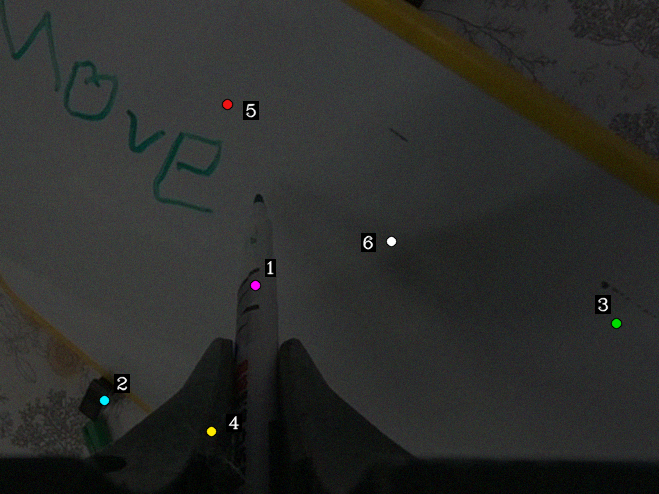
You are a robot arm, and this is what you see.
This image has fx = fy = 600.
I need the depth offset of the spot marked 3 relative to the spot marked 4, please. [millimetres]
81 mm
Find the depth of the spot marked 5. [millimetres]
187 mm
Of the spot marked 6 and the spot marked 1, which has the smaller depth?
the spot marked 1
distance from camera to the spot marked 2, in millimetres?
336 mm
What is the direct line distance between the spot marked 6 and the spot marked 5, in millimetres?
66 mm
